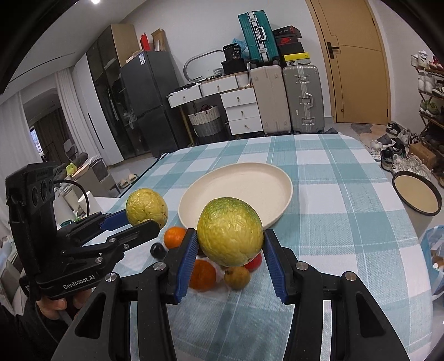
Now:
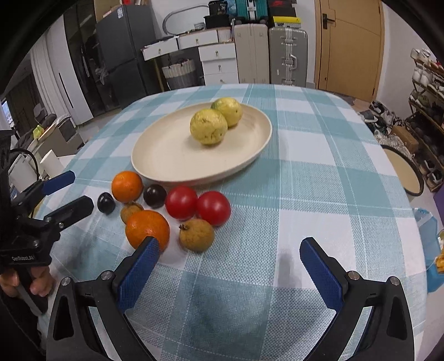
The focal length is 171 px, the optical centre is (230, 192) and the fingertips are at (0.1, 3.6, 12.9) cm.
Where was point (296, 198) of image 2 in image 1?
[312, 246]
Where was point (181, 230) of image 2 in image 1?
[226, 274]
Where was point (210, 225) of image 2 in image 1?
[247, 270]
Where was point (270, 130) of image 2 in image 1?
[291, 190]
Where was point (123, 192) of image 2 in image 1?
[174, 244]
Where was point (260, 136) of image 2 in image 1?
[284, 197]
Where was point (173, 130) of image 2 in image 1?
[212, 188]
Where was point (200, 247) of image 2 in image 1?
[239, 286]
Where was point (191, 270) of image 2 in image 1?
[232, 302]
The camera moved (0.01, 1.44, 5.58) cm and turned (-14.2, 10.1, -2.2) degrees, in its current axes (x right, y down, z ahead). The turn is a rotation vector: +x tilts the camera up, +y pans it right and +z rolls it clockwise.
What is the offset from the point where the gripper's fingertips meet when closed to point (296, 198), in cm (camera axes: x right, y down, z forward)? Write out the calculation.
Same point in image 1: (312, 246)
Lens distortion: too large to triangulate
Estimated depth ≈ 16.4 cm
Right of the camera ≈ 6.7 cm
Down from the camera ≈ 0.7 cm
From the fingertips = (right, down, depth) - fingertips = (6.7, 0.7, 16.4) - (0.1, 3.6, 12.9) = (6.6, -2.9, 3.5) cm
Between the fingers? no
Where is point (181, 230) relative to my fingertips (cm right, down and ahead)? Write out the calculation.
Same point in image 1: (226, 274)
Lens distortion: too large to triangulate
Estimated depth ≈ 12.8 cm
Right of the camera ≈ -3.8 cm
Down from the camera ≈ 3.0 cm
From the fingertips = (right, down, depth) - fingertips = (-3.8, 3.0, 12.8) - (0.1, 3.6, 12.9) = (-3.9, -0.6, -0.1) cm
Between the fingers? maybe
